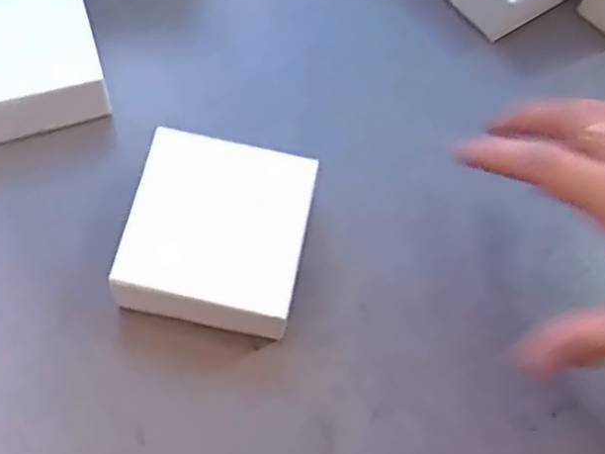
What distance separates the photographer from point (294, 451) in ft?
1.190

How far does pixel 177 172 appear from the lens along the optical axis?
0.377 meters

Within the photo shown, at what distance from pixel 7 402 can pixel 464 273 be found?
25.3cm

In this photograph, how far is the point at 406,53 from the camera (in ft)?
1.662

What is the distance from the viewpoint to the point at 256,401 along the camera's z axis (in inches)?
14.55

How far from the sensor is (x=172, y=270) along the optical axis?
357 mm

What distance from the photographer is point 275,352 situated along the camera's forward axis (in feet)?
1.254

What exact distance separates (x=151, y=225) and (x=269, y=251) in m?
0.061

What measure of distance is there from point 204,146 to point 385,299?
13.0 centimetres

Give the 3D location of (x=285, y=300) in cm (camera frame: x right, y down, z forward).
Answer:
(-1.0, 3.6, 35.9)

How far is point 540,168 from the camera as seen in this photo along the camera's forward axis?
33.0 centimetres

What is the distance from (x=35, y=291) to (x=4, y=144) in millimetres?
99

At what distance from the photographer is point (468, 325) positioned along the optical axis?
39.8 cm

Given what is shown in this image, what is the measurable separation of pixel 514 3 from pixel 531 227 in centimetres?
13.9

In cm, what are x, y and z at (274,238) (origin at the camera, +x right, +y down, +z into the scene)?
(-1.5, 0.6, 37.0)

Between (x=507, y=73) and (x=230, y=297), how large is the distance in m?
0.252

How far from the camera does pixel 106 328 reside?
37.4cm

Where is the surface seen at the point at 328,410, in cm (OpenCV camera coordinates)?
(1.2, 9.3, 37.3)
